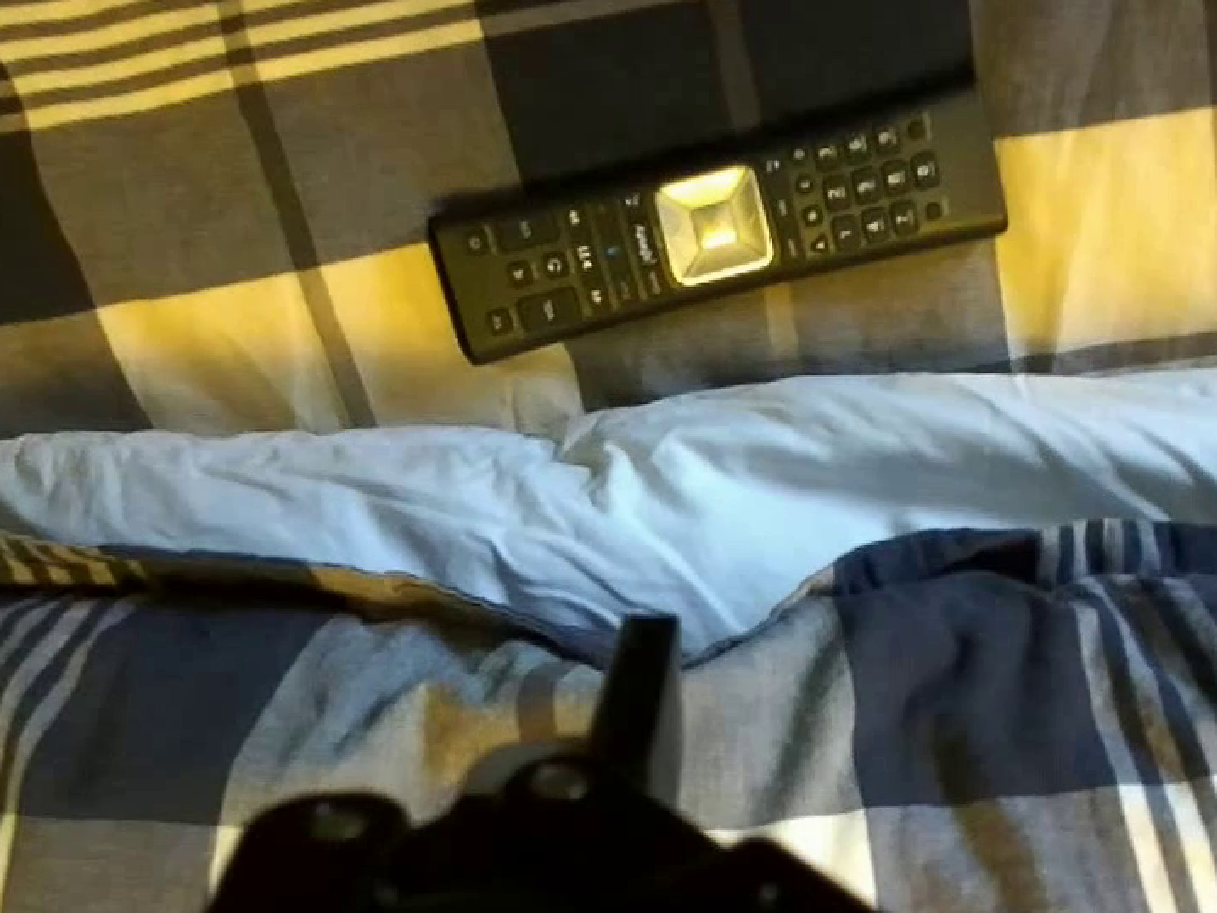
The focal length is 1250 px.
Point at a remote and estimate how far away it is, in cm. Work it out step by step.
Pixel: (593, 262)
Opposite edges: (443, 290), (995, 148)
Size in the image = sqrt((995 - 443)^2 + (290 - 148)^2) = 570 px
Physical size ≈ 18.7 cm
Depth = focal length * physical size / size in the image = 1250 * 18.7 / 570 = 41.0 cm
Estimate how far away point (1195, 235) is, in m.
0.42
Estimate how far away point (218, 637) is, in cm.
31.9
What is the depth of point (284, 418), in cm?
44.5
